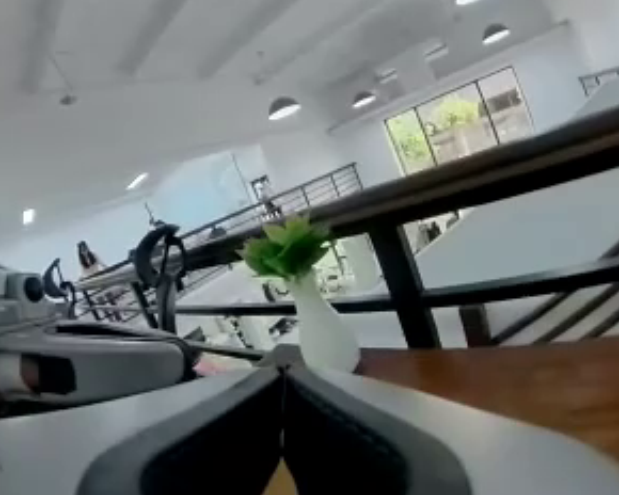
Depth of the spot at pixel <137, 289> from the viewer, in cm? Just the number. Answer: 162.6
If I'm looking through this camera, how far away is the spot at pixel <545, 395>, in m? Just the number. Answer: 0.354
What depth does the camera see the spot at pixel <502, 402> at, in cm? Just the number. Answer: 38.0
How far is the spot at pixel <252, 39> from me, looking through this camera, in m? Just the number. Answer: 4.482
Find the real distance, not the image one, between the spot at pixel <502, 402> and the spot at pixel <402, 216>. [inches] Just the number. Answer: 13.2
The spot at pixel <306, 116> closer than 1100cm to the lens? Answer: Yes
